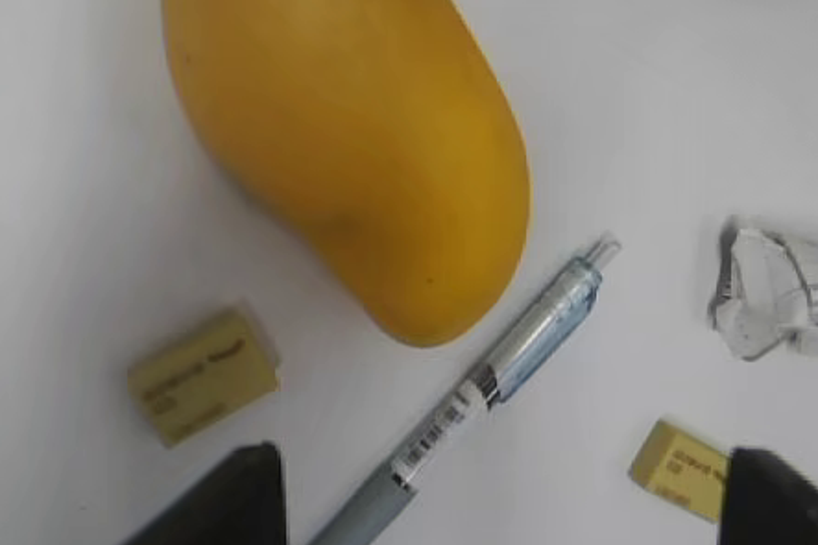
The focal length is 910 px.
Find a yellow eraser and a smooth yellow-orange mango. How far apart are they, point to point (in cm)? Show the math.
Yellow eraser: pixel (216, 368), depth ~ 23.6 cm
Smooth yellow-orange mango: pixel (336, 82), depth ~ 19.4 cm
Gap across the image ~ 7.6 cm
Depth gap = 23.6 - 19.4 = 4.2 cm
Straight-line distance = sqrt(gap across the image**2 + depth gap**2) = sqrt(7.6**2 + 4.2**2) = 8.7 cm
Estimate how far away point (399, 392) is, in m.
0.268
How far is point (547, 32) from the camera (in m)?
0.260
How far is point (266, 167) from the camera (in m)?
0.201
